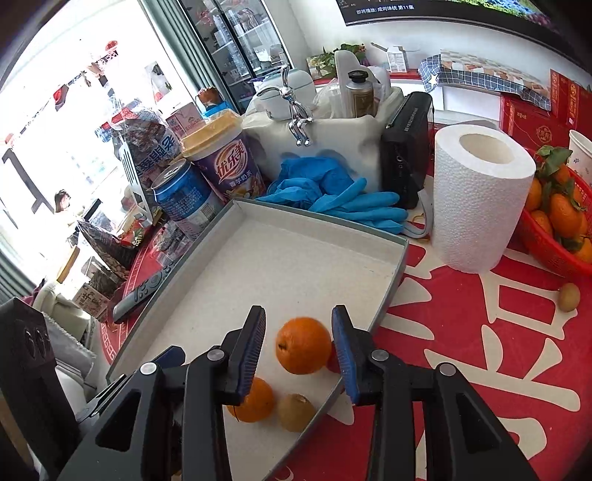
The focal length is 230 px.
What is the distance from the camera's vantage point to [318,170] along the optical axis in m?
0.218

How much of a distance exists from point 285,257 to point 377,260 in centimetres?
8.9

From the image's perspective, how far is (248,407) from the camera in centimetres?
12.0

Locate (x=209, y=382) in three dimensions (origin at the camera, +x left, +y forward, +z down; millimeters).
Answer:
(28, 60, 41)

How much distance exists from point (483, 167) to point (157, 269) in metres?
0.401

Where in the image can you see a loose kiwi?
(569, 296)

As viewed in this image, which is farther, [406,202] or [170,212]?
[170,212]

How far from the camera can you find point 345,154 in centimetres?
19.9

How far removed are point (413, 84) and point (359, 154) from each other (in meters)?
1.401

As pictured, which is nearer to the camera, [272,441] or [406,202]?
[272,441]

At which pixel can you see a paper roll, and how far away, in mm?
[481,195], 101 mm

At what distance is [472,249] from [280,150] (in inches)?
8.57

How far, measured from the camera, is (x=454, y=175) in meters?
0.110

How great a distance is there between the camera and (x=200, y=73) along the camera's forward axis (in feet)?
5.170

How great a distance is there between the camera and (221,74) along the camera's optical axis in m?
1.735

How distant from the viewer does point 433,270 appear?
16.9 cm

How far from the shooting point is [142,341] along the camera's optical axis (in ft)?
0.674

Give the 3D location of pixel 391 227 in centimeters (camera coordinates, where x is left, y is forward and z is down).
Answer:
(-8.3, 19.1, -2.3)

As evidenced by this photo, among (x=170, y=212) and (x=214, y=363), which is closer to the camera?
(x=214, y=363)
